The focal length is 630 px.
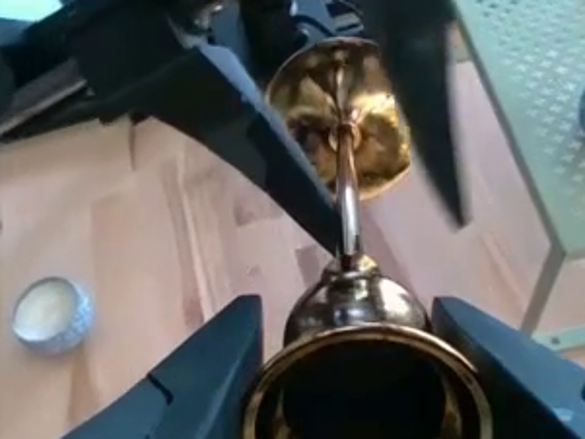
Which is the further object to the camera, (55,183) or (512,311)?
(55,183)

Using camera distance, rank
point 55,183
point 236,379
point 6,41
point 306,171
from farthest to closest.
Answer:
1. point 55,183
2. point 306,171
3. point 6,41
4. point 236,379

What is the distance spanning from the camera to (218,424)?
0.07 metres

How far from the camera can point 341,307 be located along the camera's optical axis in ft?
0.29

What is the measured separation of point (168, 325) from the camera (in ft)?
1.76

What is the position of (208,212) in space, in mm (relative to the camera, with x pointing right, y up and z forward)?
(-78, 6, 592)

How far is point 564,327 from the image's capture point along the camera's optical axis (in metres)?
0.49

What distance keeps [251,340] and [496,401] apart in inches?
1.29

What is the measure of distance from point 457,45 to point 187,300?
0.38m

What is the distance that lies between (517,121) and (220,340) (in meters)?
0.37

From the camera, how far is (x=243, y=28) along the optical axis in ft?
2.21

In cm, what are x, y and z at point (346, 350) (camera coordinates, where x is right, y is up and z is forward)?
(0.8, -1.8, 8.8)

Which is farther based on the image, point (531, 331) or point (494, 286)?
point (494, 286)

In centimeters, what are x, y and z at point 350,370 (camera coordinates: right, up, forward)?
(0.8, -2.1, 9.0)

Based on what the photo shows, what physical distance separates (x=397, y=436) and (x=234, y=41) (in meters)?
0.64

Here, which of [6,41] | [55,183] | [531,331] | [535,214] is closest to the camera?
[6,41]

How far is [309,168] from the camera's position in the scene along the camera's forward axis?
0.553ft

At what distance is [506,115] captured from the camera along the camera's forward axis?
16.31 inches

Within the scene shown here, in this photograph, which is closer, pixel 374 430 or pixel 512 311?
pixel 374 430

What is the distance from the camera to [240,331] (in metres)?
0.09

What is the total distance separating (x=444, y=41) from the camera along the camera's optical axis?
15.3 centimetres

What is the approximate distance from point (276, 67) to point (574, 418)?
62.5 centimetres

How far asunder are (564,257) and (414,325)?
1.003 ft
